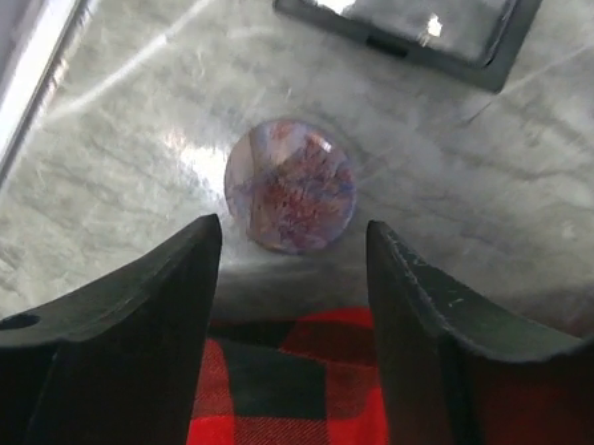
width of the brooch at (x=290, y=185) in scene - 4 cm
